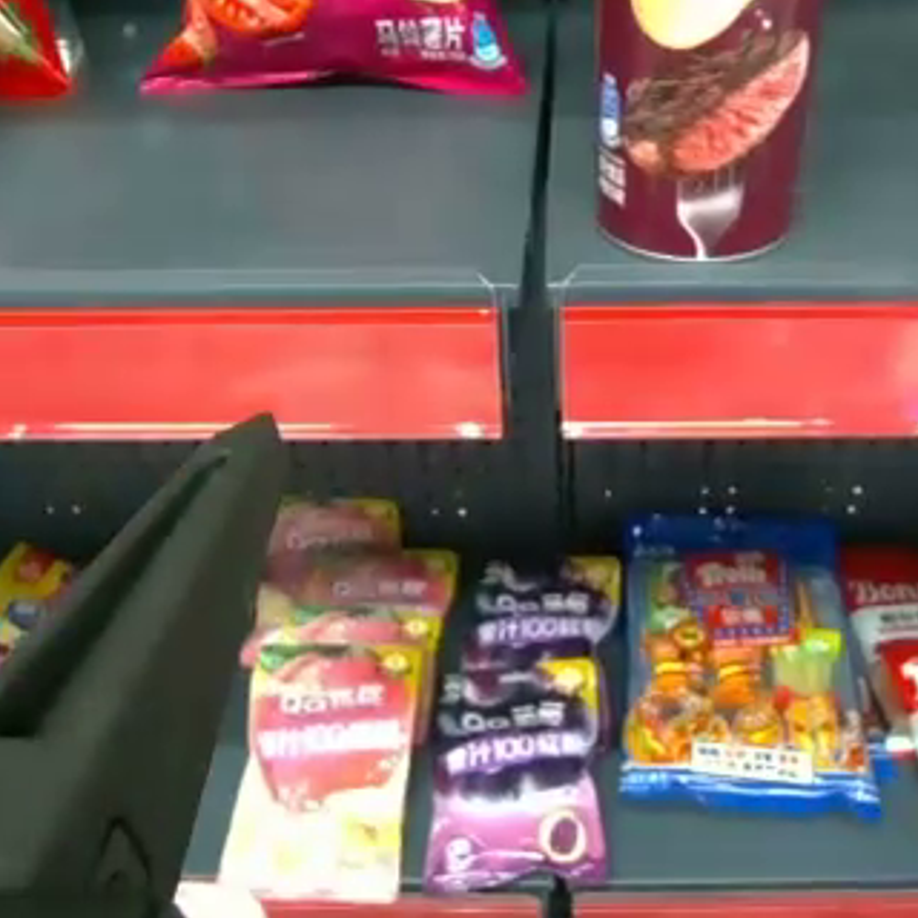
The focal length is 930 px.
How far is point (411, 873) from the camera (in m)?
0.559
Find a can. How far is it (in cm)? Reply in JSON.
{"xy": [707, 24], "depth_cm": 24.0}
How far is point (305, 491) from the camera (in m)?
0.722
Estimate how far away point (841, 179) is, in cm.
32.2
